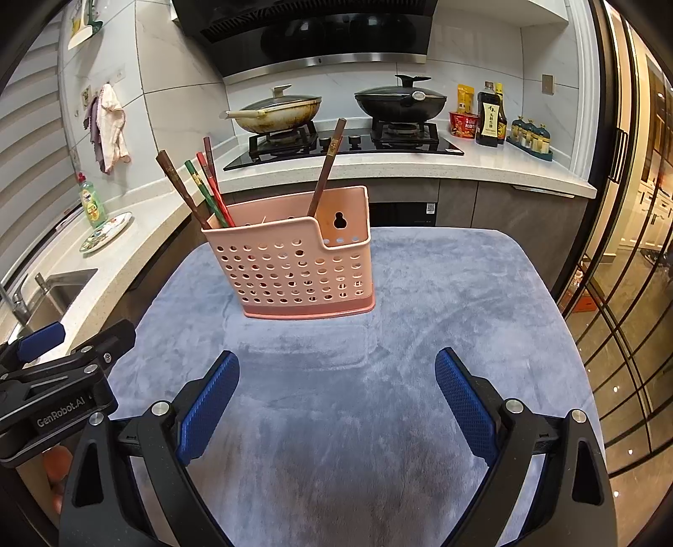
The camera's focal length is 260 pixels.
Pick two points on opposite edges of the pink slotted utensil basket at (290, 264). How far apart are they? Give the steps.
Real size ≈ 15.8 cm
Edges: (282, 195), (295, 319)
Apparent size = √((295 - 282)² + (319 - 195)²) = 125 px
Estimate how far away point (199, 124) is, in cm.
76.8
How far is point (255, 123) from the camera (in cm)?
68.9
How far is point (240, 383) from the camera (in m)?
0.273
